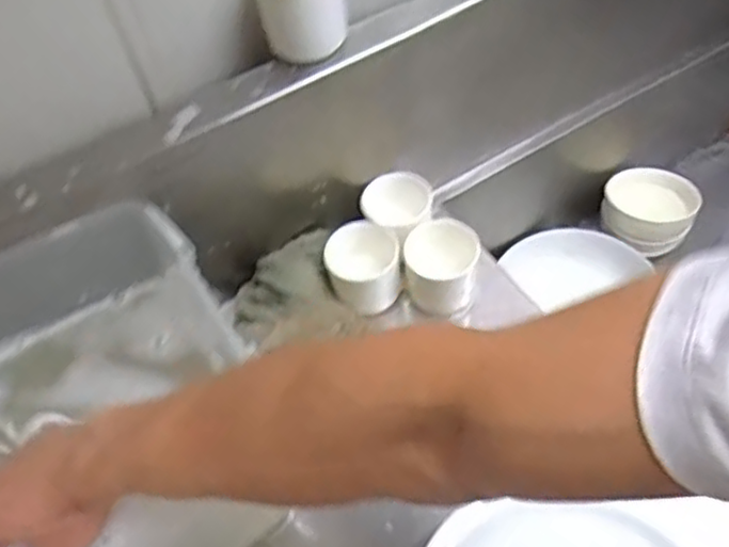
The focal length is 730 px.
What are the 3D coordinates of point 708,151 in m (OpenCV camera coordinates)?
(0.490, -0.174, 1.041)

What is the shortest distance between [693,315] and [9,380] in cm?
47.8

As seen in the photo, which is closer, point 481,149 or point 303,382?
point 303,382

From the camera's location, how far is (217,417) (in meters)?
0.357

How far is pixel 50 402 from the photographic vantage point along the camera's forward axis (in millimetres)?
531

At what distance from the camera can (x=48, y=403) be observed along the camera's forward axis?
20.86 inches

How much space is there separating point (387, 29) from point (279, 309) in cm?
28.4

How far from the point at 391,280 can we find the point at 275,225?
4.99 inches

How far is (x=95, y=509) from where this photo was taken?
0.434 meters

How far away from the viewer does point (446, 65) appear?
1.005m

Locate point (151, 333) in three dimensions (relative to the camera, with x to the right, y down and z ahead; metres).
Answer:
(-0.168, 0.047, 0.577)

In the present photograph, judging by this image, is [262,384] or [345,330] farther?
[345,330]

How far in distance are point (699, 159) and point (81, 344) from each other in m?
0.877

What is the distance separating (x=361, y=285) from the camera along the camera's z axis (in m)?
0.678

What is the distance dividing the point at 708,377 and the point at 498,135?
0.850 meters

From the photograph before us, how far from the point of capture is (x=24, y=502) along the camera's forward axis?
1.458 ft

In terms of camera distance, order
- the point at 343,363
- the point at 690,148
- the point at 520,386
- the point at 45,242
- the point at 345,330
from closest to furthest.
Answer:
the point at 520,386 → the point at 343,363 → the point at 45,242 → the point at 345,330 → the point at 690,148

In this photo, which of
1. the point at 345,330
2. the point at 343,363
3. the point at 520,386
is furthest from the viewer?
the point at 345,330

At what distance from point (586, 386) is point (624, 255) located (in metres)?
0.719

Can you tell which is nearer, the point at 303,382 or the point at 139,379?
the point at 303,382

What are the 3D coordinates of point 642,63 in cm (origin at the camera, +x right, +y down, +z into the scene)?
(37.7, -28.6, 99.1)

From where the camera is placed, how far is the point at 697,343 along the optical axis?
22.9cm

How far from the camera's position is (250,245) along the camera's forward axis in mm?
710
